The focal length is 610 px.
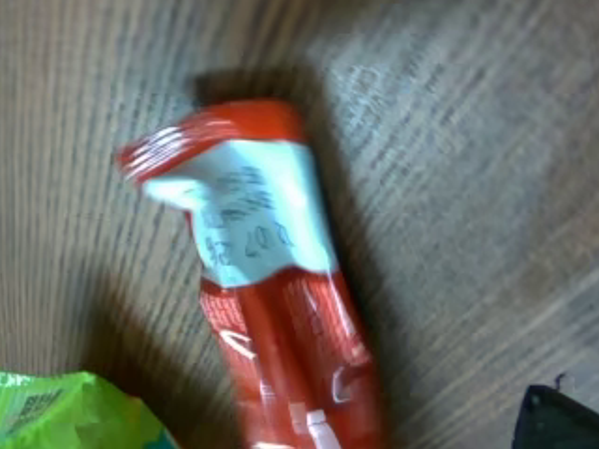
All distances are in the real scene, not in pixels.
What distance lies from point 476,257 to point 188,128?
5.3 cm

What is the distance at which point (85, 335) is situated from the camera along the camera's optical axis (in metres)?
0.177

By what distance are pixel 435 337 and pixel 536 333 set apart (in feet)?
0.059

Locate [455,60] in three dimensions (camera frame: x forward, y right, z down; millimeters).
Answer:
(86, 21, -23)

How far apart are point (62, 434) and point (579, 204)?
0.448 feet

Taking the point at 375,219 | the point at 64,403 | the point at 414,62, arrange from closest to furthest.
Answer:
the point at 414,62 < the point at 375,219 < the point at 64,403

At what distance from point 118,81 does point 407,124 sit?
5.4 cm

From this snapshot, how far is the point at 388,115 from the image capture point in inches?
3.73

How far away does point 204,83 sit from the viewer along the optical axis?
0.103 m

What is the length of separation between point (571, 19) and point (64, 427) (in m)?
0.149

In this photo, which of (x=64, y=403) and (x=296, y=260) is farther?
(x=64, y=403)

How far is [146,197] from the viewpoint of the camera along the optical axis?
0.417 feet

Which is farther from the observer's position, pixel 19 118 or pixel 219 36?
pixel 19 118

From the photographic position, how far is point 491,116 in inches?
3.50

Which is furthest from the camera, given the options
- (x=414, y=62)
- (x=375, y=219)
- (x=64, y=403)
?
(x=64, y=403)

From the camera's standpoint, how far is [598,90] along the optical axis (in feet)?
0.268

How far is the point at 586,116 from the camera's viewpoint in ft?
0.277

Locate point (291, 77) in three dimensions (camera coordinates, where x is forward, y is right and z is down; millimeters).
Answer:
(96, -1, -24)

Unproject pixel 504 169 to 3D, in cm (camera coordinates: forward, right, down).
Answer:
(9.3, 3.0, -0.8)

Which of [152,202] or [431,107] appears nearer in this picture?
[431,107]

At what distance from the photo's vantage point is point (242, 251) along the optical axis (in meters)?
0.105

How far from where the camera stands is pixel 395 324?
0.123m
